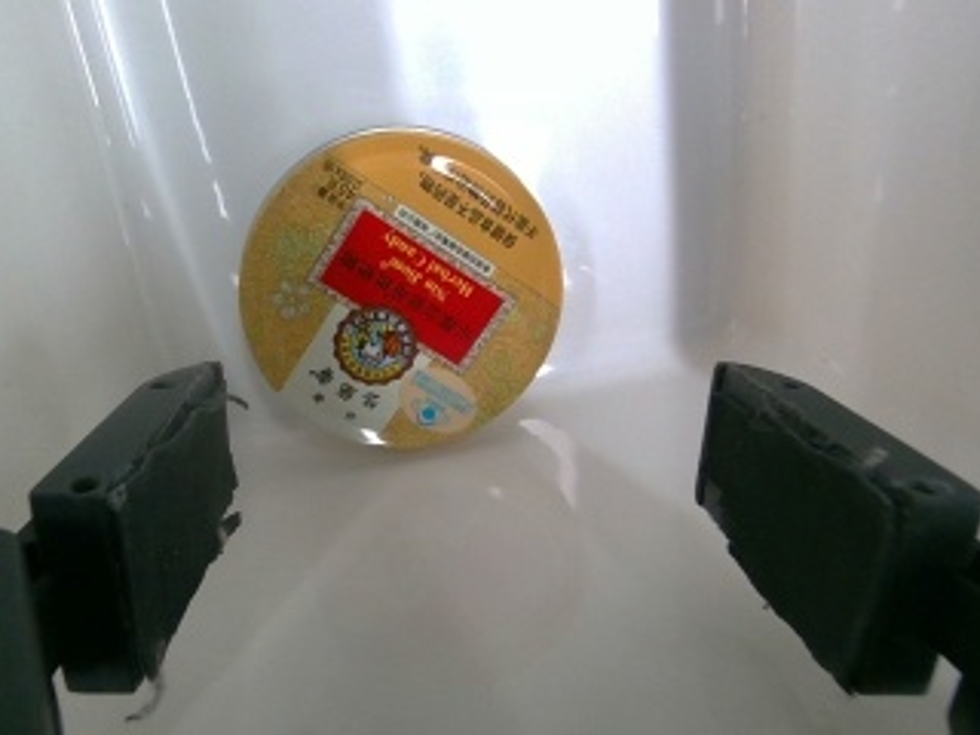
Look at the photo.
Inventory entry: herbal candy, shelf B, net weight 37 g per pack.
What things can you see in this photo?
A candy tin in a shiny white container, and two black gripper fingers.
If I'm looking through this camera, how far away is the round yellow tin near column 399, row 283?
140 millimetres
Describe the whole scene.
A gold tin with a red label leans against the back wall of a glossy white container, with its printing upside down. Two worn black gripper fingers reach in from the left and right sides. The rest of the container in view looks empty.
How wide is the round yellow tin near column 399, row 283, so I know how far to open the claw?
68 millimetres
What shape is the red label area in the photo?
A rectangle
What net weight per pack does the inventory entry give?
37 g
